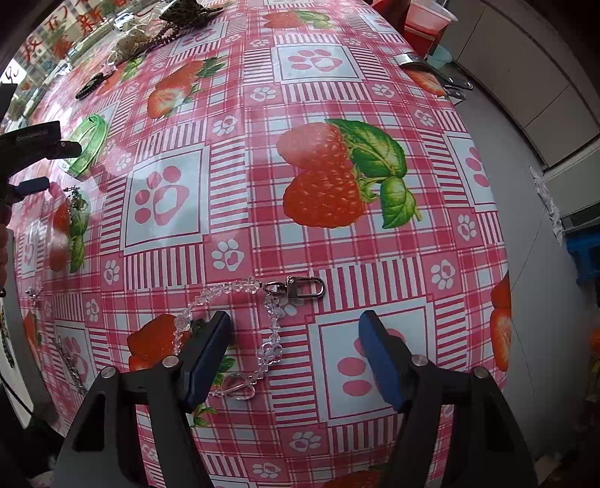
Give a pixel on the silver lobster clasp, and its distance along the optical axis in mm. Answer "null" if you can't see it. (292, 288), 122 millimeters
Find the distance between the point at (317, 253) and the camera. Close to 129 millimeters.
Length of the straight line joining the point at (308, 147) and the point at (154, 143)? Looks like 125 millimeters.
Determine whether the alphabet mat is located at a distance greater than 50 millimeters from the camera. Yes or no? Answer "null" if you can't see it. null
